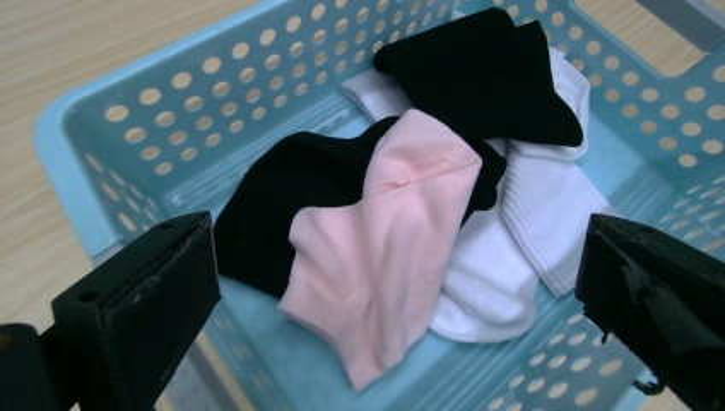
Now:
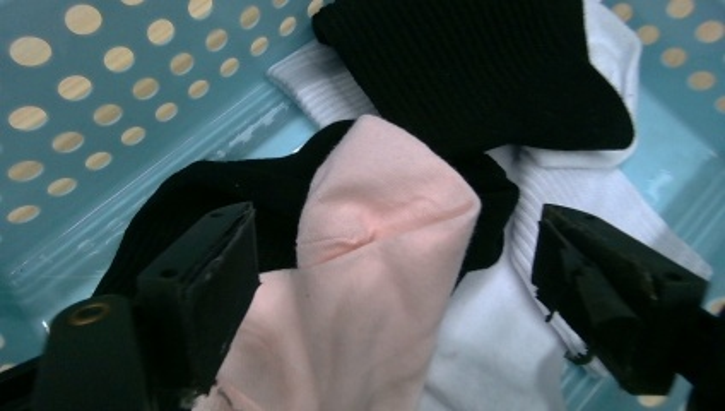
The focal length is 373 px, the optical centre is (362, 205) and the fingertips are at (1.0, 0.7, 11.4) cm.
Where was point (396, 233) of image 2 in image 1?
[429, 177]
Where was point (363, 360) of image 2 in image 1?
[405, 255]
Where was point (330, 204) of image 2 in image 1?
[388, 158]
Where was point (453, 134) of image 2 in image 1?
[465, 126]
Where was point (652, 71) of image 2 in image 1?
[599, 104]
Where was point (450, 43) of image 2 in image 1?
[465, 71]
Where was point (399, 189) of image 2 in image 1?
[431, 152]
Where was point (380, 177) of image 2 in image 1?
[420, 143]
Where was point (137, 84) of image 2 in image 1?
[273, 78]
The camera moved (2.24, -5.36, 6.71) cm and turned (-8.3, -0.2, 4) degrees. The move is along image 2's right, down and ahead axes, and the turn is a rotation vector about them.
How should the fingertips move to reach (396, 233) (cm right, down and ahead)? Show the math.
Match in image 1: (429, 177)
Lens distortion: small
Corrected for the turn = (429, 177) rotated by (8.3, 0.2, -4) degrees = (428, 117)
Shift in y = 117 - 233 = -116 px
Pixels from centre = 117 - 205 = -88 px
Depth = (focal length * move down - pixels from centre * move ahead) / shift = (373 * (-5.36) - (-88) * 6.71) / (-116) = (-1999.28 - (-590.48)) / (-116) = -1408.8 / (-116) = 12.1 cm
Right of the camera = (x - centre x) * depth / focal length = (396 - 362) * 12.1 / 373 = 1.1 cm
Down from the camera = (y - centre y) * depth / focal length = (233 - 205) * 12.1 / 373 = 0.9 cm
From the fingertips = (right, down, depth) - fingertips = (1.1, 0.9, 12.1) - (1.0, 0.7, 11.4) = (0.1, 0.2, 0.7) cm
Between the fingers? maybe
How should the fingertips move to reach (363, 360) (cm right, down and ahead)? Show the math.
Match in image 1: (405, 255)
Lens distortion: small
Corrected for the turn = (405, 255) rotated by (8.3, 0.2, -4) degrees = (407, 198)
Shift in y = 198 - 360 = -162 px
Pixels from centre = 198 - 205 = -7 px
Depth = (focal length * move down - pixels from centre * move ahead) / shift = (373 * (-5.36) - (-7) * 6.71) / (-162) = (-1999.28 - (-46.97)) / (-162) = -1952.31 / (-162) = 12.1 cm
Right of the camera = (x - centre x) * depth / focal length = (363 - 362) * 12.1 / 373 = 0.0 cm
Down from the camera = (y - centre y) * depth / focal length = (360 - 205) * 12.1 / 373 = 5.0 cm
From the fingertips = (right, down, depth) - fingertips = (0.0, 5.0, 12.1) - (1.0, 0.7, 11.4) = (-1.0, 4.3, 0.7) cm
Between the fingers? no
